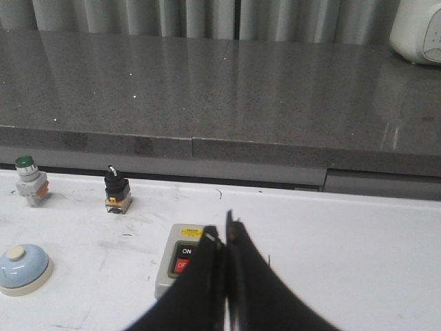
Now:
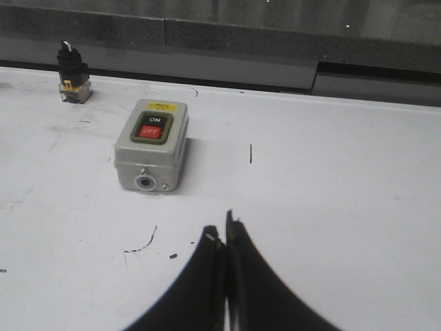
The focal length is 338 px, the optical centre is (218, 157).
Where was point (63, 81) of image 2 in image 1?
[109, 197]
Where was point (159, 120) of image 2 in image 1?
[190, 251]
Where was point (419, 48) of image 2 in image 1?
[419, 158]
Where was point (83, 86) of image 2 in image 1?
[125, 199]
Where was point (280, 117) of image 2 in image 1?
[295, 221]
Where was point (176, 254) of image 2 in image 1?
out of view
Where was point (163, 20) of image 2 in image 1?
[191, 139]
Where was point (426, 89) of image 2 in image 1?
[430, 186]
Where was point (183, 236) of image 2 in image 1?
out of view
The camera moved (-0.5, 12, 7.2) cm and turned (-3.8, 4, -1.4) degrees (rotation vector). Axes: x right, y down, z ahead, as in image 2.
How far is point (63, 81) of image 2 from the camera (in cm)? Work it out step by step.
In image 1: (109, 197)
Lens distortion: small
Without the rotation = (109, 197) rotated by (3.8, -4, 1.4) degrees = (82, 172)
Parallax in y = 172 - 81 = 91 px
Pixels from centre = 172 - 157 = 15 px
Depth = (focal length · move down - pixels from centre · move ahead) / parallax = (338 · 12 - 15 · 7.2) / 91 = (4056 - 108) / 91 = 3948 / 91 = 43.4 cm
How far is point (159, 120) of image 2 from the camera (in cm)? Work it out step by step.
In image 1: (190, 251)
Lens distortion: small
Without the rotation = (190, 251) rotated by (3.8, -4, 1.4) degrees = (165, 227)
Parallax in y = 227 - 120 = 107 px
Pixels from centre = 227 - 157 = 70 px
Depth = (focal length · move down - pixels from centre · move ahead) / parallax = (338 · 12 - 70 · 7.2) / 107 = (4056 - 504) / 107 = 3552 / 107 = 33.2 cm
